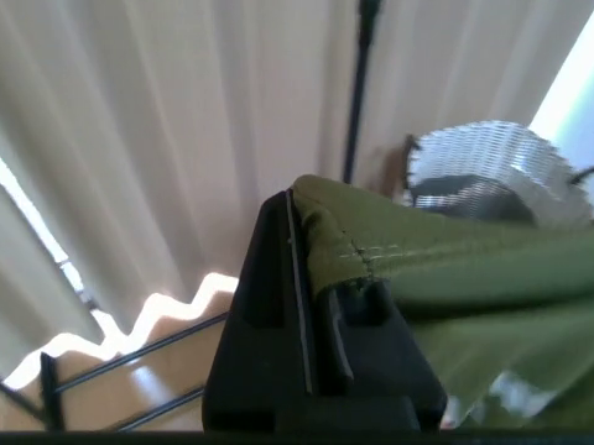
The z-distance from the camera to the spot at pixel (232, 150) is 86 centimetres.
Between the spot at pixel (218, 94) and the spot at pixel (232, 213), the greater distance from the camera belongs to the spot at pixel (232, 213).
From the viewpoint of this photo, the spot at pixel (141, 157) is 78 centimetres away.
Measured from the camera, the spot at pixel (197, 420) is 93 centimetres away.
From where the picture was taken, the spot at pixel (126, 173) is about 79 centimetres away.
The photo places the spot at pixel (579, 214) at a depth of 80 centimetres.
